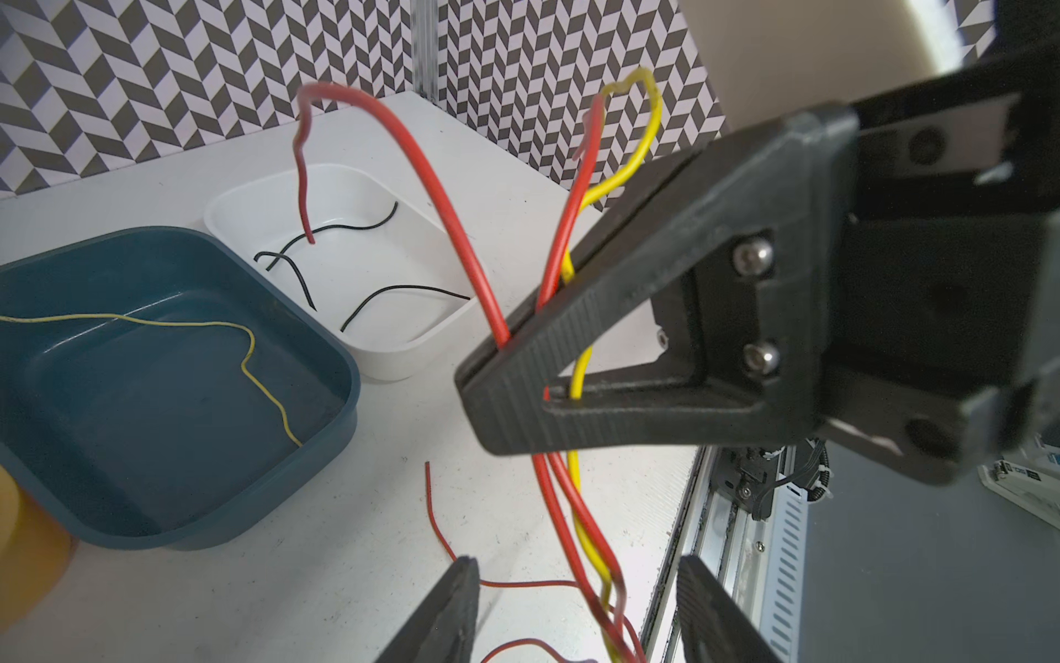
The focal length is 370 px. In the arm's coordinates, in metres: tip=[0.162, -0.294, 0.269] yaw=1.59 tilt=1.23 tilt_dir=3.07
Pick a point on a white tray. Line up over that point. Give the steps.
White tray: at (410, 323)
Where the gripper would land: below the image
Offset right in the image ≈ -0.130 m
Offset up in the image ≈ 0.304 m
Image right, in the arm's axes = (cos(yaw), sin(yaw)) = (cos(1.59), sin(1.59)) = (-0.019, 1.000)
Image up, in the arm's axes = (-sin(yaw), cos(yaw)) = (-1.000, -0.019)
Move = offset right × image right + offset up × image up = -0.130 × (-0.019, 1.000) + 0.304 × (-1.000, -0.019) = (-0.302, -0.136) m
Goal = tip + move = (0.162, -0.294) + (-0.302, -0.136) = (-0.140, -0.430) m
Distance to move = √((-0.302)² + (-0.136)²) = 0.331 m
Lined up before the move (within 0.02 m)? 0.331 ≥ 0.02, so no
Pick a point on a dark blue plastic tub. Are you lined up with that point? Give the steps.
Dark blue plastic tub: at (145, 443)
Where the gripper would land: below the image
Offset right in the image ≈ -0.287 m
Offset up in the image ≈ 0.133 m
Image right, in the arm's axes = (cos(yaw), sin(yaw)) = (cos(1.59), sin(1.59)) = (-0.019, 1.000)
Image up, in the arm's axes = (-sin(yaw), cos(yaw)) = (-1.000, -0.019)
Move = offset right × image right + offset up × image up = -0.287 × (-0.019, 1.000) + 0.133 × (-1.000, -0.019) = (-0.128, -0.290) m
Goal = tip + move = (0.162, -0.294) + (-0.128, -0.290) = (0.034, -0.584) m
Distance to move = √((-0.128)² + (-0.290)²) = 0.317 m
Lined up (within 0.02 m)? 0.317 ≥ 0.02, so no
